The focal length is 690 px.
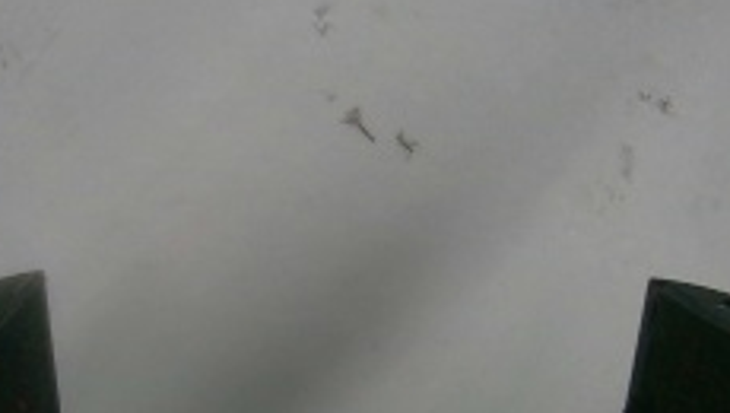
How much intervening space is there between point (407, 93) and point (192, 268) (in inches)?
2.52

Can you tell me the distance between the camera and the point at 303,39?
156 mm

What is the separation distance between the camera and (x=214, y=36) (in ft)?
0.49

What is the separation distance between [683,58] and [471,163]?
0.192 ft

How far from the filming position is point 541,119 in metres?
0.17

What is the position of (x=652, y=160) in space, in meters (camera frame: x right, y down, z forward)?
(0.070, -0.011, 0.183)

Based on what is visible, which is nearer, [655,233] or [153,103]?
[153,103]

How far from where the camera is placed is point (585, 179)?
17.9 cm

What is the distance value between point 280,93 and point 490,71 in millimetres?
50

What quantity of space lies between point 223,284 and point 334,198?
3.3 cm

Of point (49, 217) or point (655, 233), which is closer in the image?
point (49, 217)

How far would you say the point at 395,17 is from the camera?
0.529 ft

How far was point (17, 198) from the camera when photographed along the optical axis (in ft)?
0.47

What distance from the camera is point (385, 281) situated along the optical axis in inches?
6.64

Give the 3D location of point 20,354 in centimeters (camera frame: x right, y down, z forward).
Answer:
(-4.6, 1.9, 8.5)

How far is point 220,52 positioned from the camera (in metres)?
0.15

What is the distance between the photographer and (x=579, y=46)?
174 millimetres

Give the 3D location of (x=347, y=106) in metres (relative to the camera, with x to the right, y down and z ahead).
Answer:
(-0.005, -0.023, 0.161)

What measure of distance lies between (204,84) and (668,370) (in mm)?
106
